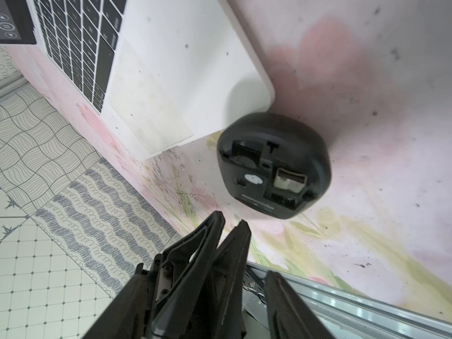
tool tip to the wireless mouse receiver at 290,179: 2.4 inches.
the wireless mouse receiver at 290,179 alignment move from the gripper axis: 1.6 inches to the right / 1.5 inches up.
